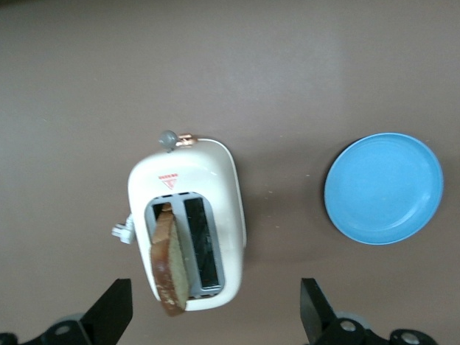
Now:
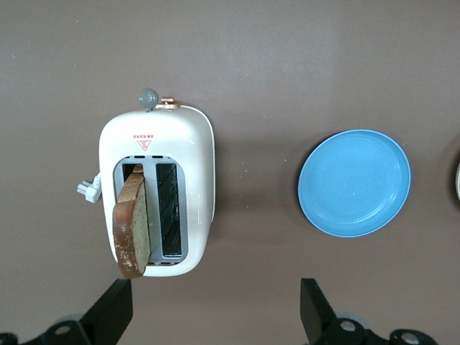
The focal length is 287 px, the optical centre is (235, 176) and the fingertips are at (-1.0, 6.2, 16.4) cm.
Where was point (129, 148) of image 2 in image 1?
[156, 189]
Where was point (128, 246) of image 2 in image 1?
[168, 285]
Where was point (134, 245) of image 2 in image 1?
[174, 283]
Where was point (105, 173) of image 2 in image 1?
[136, 215]
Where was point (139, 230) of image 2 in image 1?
[176, 267]
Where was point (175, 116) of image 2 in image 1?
[195, 152]
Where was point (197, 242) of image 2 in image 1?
[233, 270]
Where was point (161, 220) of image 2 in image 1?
[196, 253]
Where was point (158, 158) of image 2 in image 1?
[184, 194]
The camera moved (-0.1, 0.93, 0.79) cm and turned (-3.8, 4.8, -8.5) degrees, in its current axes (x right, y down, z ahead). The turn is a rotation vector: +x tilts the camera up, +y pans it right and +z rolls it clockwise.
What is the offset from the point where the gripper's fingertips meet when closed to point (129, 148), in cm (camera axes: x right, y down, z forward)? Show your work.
Same point in image 1: (156, 189)
Lens distortion: small
Corrected for the turn = (156, 189) rotated by (3.8, -4.8, 8.5) degrees = (130, 156)
Shift in y = 156 - 148 = 8 px, too small to triangulate
Depth ≈ 34.1 cm
Right of the camera = (x - centre x) × depth / focal length = (129 - 235) × 34.1 / 287 = -12.6 cm
Down from the camera = (y - centre y) × depth / focal length = (148 - 176) × 34.1 / 287 = -3.3 cm
Offset = (right, down, depth) - fingertips = (-12.6, -3.3, 34.1) - (-1.0, 6.2, 16.4) = (-11.6, -9.5, 17.7) cm
Between the fingers? no
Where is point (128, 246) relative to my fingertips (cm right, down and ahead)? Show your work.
Same point in image 1: (168, 285)
Lens distortion: small
Corrected for the turn = (168, 285) rotated by (3.8, -4.8, 8.5) degrees = (130, 253)
Shift in y = 253 - 246 = 7 px, too small to triangulate
Depth ≈ 29.6 cm
Right of the camera = (x - centre x) × depth / focal length = (128 - 235) × 29.6 / 287 = -11.0 cm
Down from the camera = (y - centre y) × depth / focal length = (246 - 176) × 29.6 / 287 = 7.2 cm
Offset = (right, down, depth) - fingertips = (-11.0, 7.2, 29.6) - (-1.0, 6.2, 16.4) = (-10.0, 1.0, 13.2) cm
Between the fingers? no
